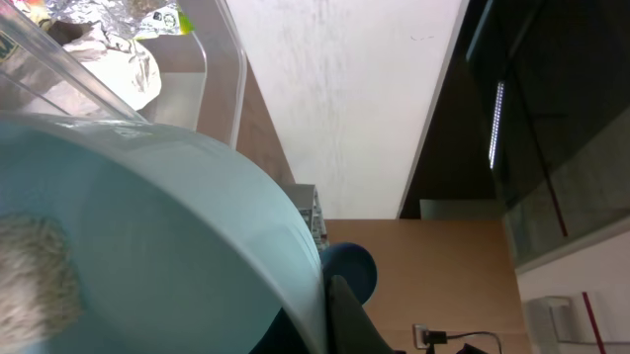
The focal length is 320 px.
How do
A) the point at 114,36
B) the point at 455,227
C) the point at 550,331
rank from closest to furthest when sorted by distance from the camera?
the point at 114,36 → the point at 455,227 → the point at 550,331

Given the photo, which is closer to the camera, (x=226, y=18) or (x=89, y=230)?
(x=89, y=230)

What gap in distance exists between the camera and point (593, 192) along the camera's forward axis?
4.528ft

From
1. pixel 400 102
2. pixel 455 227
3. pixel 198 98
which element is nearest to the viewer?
pixel 198 98

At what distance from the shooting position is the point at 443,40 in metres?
0.534

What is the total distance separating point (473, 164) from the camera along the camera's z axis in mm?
1960

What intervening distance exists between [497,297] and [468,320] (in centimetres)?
16.5

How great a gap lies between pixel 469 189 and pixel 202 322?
201.6 cm

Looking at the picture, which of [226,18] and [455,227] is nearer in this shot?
[226,18]

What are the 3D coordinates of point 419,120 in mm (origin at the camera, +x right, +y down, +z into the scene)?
(237, -129, 726)

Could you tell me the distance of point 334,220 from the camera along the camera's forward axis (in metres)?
1.365

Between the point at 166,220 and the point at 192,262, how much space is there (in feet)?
0.067

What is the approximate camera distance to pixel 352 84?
627 mm

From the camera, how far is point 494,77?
2.036m

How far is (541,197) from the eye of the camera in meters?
1.644

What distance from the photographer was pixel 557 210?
1.543 meters

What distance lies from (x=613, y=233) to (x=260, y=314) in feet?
5.625

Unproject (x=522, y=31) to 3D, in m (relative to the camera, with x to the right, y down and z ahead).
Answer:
(1.180, -0.829, 1.798)

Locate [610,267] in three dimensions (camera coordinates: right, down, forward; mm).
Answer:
(1220, 374, 1301)

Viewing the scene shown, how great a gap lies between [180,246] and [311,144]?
0.708 meters

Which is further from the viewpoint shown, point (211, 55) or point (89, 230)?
point (211, 55)

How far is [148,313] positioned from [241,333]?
1.51 inches

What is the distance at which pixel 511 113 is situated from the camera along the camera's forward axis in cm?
186.0
